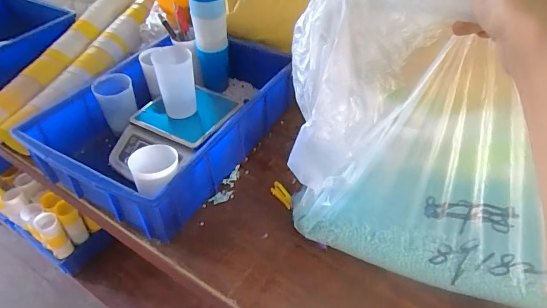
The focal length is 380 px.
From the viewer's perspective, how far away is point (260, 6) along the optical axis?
733 mm

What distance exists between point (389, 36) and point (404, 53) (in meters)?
0.023

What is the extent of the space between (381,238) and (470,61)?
217 millimetres

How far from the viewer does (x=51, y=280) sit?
1.491 m

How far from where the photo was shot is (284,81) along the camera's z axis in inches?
27.36

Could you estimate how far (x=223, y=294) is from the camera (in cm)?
48.4

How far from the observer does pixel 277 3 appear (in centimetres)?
72.8

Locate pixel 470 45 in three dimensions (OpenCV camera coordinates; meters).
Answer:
(0.181, -0.100, 0.345)

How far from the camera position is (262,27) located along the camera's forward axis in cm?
78.1

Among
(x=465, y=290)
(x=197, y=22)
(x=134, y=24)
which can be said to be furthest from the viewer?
(x=134, y=24)

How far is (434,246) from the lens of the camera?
433 millimetres

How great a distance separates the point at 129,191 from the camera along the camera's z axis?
470 mm

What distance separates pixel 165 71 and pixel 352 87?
1.082ft

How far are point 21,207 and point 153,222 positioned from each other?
101.5 centimetres

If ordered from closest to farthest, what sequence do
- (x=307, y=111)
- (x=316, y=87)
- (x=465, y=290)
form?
(x=316, y=87)
(x=307, y=111)
(x=465, y=290)

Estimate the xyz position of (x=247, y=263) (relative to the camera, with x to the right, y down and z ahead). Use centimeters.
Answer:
(-3.5, 15.0, 51.4)

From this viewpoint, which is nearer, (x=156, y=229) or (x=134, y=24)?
(x=156, y=229)

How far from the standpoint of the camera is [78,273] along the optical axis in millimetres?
1287

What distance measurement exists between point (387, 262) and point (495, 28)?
0.317 m

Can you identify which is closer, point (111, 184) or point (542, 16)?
point (542, 16)

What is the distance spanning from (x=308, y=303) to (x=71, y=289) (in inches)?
53.69

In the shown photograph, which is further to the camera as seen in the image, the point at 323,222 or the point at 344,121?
the point at 323,222

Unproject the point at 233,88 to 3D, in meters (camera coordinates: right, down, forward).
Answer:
(-0.083, -0.138, 0.790)
